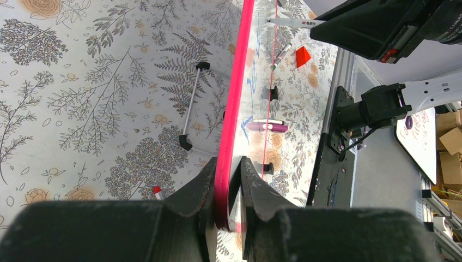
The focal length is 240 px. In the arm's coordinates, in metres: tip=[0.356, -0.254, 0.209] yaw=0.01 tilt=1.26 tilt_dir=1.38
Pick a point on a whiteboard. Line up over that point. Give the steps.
Whiteboard: pixel (239, 71)
Where the gripper would land: (149, 189)
Offset right in the picture ≈ -0.021 m (measured in the arm's xy plane; from this camera angle, the point appears right of the landing spot)
Offset up in the picture ≈ 0.036 m
Picture right, in the arm's axes = (cos(yaw), sin(yaw)) = (cos(0.01), sin(0.01)) = (1.000, 0.010)
Picture up, in the arm's axes = (-sin(yaw), cos(yaw)) = (-0.010, 1.000)
Move = offset right × picture right + offset up × picture up = -0.021 × (1.000, 0.010) + 0.036 × (-0.010, 1.000) = (-0.021, 0.036) m
Target = tip + move = (0.356, -0.254) + (-0.021, 0.036) = (0.335, -0.218) m
Distance to move = √((-0.021)² + 0.036²) = 0.042 m
Lined up already (within 0.02 m)? 0.042 ≥ 0.02, so no
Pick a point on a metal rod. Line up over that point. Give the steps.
Metal rod: pixel (191, 103)
Where the gripper would land: (149, 189)
Offset right in the picture ≈ 0.046 m
Offset up in the picture ≈ 0.134 m
Picture right, in the arm's axes = (cos(yaw), sin(yaw)) = (cos(0.01), sin(0.01)) = (1.000, 0.010)
Picture up, in the arm's axes = (-sin(yaw), cos(yaw)) = (-0.010, 1.000)
Move = offset right × picture right + offset up × picture up = 0.046 × (1.000, 0.010) + 0.134 × (-0.010, 1.000) = (0.045, 0.134) m
Target = tip + move = (0.356, -0.254) + (0.045, 0.134) = (0.401, -0.120) m
Distance to move = √(0.045² + 0.134²) = 0.141 m
Lined up already (within 0.02 m)? 0.141 ≥ 0.02, so no
